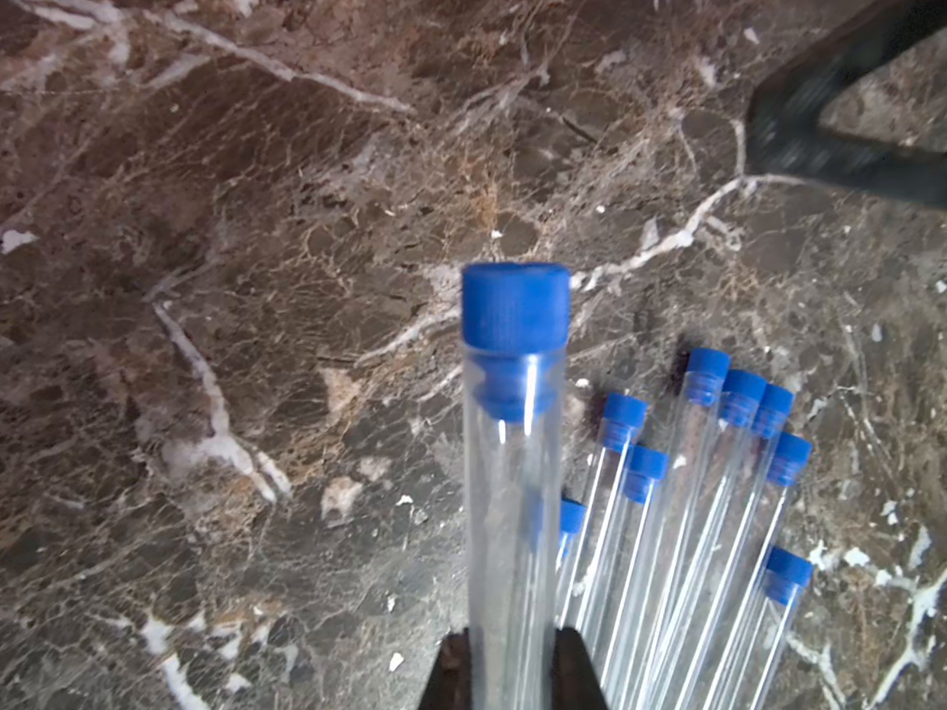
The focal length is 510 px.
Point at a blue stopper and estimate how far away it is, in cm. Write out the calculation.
Position in the image: (708, 363)
Edges: (696, 403), (713, 349)
Size in the image = sqrt((713 - 696)**2 + (403 - 349)**2) = 57 px
Actual size ~ 2.2 cm
Distance from the camera = focal length * actual size / size in the image = 510 * 2.2 / 57 = 19.7 cm
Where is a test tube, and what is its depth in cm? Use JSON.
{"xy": [586, 569], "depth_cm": 20.7}
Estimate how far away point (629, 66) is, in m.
0.216
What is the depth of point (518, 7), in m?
0.202
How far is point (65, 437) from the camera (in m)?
0.156
